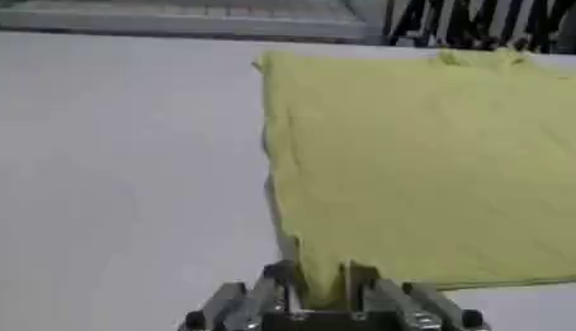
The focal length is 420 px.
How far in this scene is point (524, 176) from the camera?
1.081ft

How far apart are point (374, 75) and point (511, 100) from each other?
161mm

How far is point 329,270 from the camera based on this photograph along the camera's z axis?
0.229 meters

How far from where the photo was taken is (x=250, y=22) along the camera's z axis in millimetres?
1050

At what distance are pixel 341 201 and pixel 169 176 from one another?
126 millimetres

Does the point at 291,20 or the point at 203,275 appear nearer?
the point at 203,275

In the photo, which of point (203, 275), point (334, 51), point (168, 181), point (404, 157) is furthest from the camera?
point (334, 51)

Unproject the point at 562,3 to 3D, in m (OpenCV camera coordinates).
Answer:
(0.914, -0.541, 1.374)

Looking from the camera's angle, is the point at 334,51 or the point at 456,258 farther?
the point at 334,51

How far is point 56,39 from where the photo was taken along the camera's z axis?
1.920ft

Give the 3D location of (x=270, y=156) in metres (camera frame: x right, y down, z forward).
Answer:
(-0.014, -0.007, 0.335)

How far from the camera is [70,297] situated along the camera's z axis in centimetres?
20.6

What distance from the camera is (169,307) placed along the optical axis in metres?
0.204

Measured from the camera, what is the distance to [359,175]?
0.316m

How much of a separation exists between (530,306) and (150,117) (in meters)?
0.331

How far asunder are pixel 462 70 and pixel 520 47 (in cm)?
101.1

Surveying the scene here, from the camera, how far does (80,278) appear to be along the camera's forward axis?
21.8cm

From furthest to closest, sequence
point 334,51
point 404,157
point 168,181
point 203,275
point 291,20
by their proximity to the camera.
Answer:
point 291,20 → point 334,51 → point 404,157 → point 168,181 → point 203,275

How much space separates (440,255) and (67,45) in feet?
1.806

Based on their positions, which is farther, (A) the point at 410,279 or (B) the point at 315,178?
(B) the point at 315,178

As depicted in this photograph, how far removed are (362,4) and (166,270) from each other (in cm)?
108.0

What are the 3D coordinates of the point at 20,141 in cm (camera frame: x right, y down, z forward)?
(-21.4, -1.9, 33.8)

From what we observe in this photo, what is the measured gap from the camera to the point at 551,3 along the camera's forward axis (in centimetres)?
140.2
